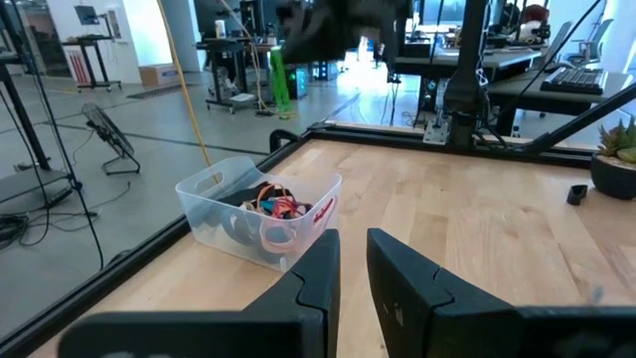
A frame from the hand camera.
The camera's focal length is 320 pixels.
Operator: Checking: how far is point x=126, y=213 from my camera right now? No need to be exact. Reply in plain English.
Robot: Depth: 2.11 m.
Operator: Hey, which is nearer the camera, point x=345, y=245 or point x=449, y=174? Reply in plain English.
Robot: The closer one is point x=345, y=245.
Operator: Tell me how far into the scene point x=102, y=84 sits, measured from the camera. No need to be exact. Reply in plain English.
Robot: Looks like 5.44 m.
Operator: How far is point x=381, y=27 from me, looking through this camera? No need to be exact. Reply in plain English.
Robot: Maybe 0.31 m.
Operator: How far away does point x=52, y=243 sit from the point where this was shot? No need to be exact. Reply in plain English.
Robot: Close to 1.82 m.
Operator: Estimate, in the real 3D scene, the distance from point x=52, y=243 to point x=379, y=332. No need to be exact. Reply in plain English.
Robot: Somewhere around 2.21 m.
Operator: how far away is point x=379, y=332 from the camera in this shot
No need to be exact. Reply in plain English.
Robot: 0.30 m, roughly.
